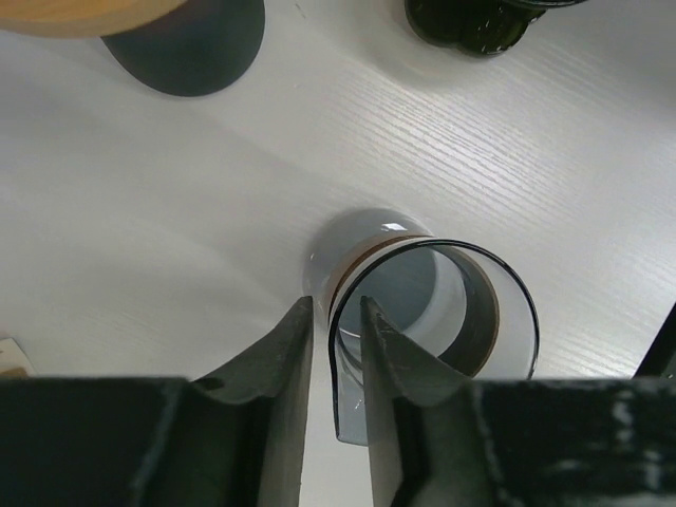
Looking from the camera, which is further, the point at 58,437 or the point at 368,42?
the point at 368,42

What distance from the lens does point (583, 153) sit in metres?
0.265

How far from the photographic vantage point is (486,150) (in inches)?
10.20

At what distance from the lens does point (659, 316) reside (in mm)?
285

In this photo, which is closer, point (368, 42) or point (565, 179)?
point (368, 42)

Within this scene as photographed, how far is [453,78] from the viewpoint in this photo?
0.825 feet

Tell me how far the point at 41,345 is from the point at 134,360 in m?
0.057

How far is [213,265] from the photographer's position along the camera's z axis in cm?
25.5

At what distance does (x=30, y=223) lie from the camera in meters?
0.244

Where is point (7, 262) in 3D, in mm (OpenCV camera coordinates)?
(-201, 3, 246)

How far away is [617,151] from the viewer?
0.873 ft

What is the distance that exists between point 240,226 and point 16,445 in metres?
0.228

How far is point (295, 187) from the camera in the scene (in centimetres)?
25.3

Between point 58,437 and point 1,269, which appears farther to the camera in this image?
point 1,269

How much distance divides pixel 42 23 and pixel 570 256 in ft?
0.955

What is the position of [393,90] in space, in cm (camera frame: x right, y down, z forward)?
(3.1, -10.1, 25.0)

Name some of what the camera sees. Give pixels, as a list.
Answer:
- clear glass carafe (433,317)

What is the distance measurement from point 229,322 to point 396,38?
0.202m
